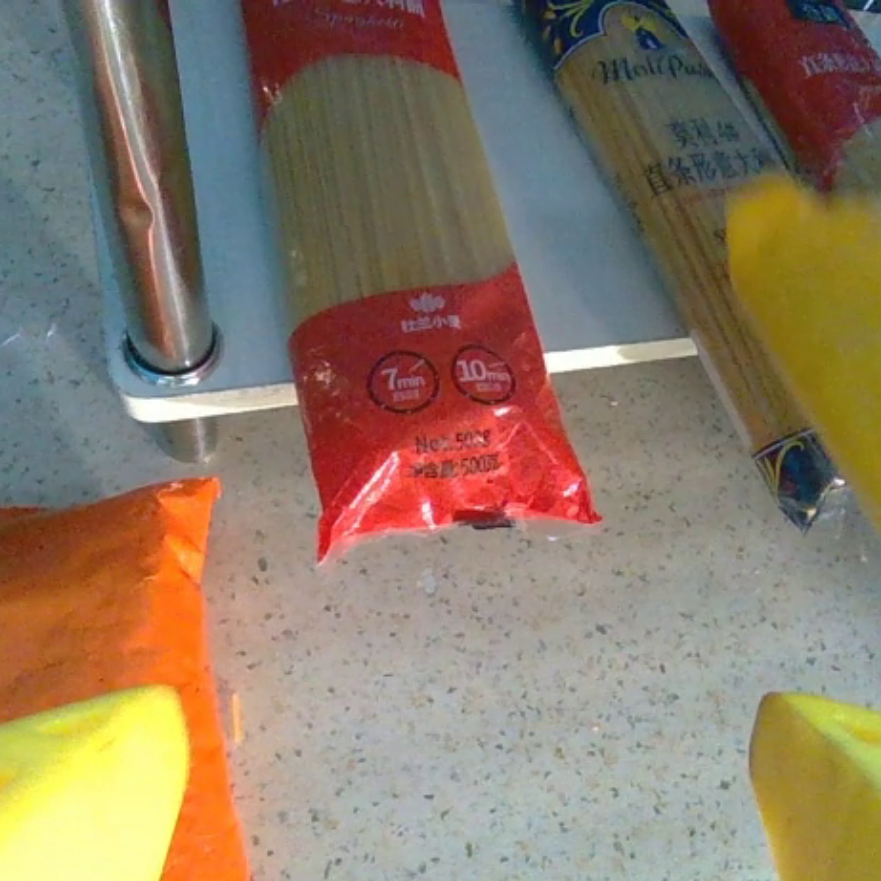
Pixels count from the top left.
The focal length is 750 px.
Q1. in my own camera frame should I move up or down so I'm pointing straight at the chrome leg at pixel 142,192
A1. up

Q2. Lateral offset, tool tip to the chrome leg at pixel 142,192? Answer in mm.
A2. 75 mm left

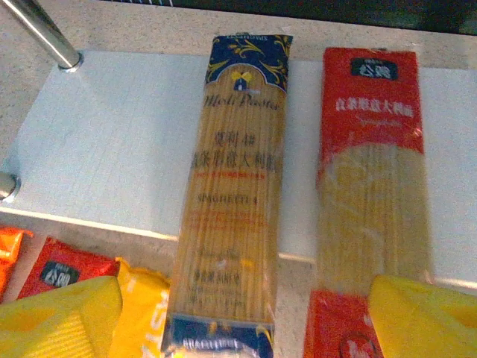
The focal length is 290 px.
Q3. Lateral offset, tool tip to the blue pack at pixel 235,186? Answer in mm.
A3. 5 mm left

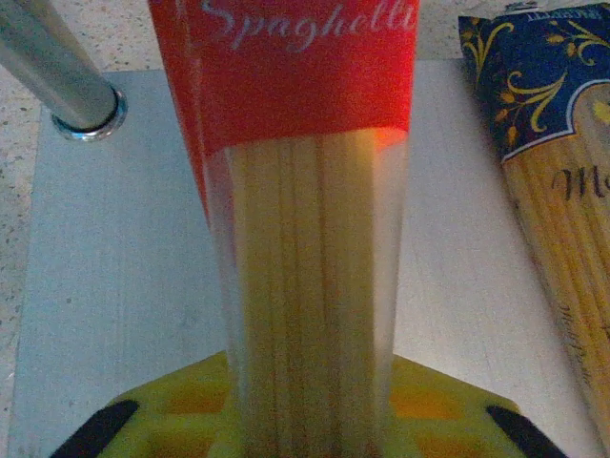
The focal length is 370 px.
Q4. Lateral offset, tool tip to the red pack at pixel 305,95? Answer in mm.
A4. 1 mm left

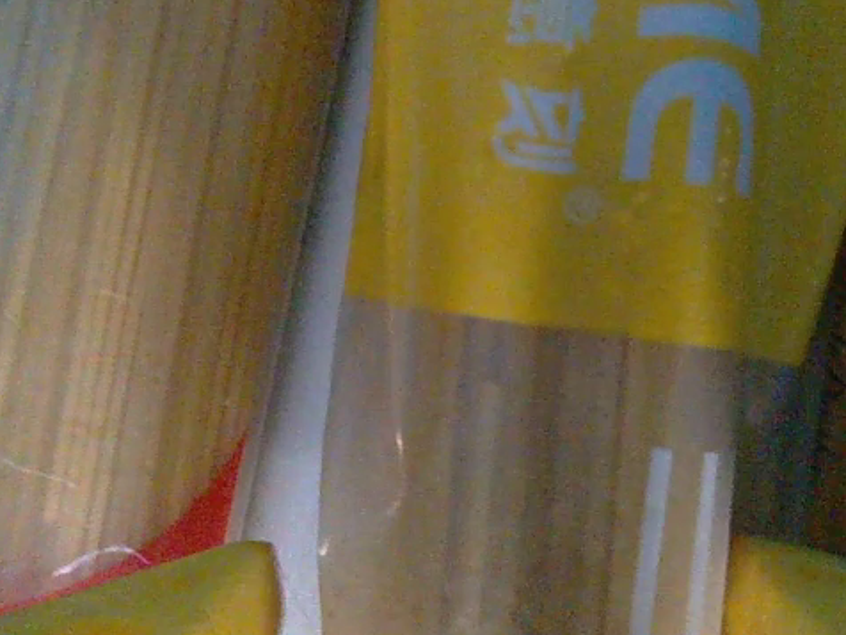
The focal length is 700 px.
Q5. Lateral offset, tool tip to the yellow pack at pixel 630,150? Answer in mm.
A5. 15 mm right

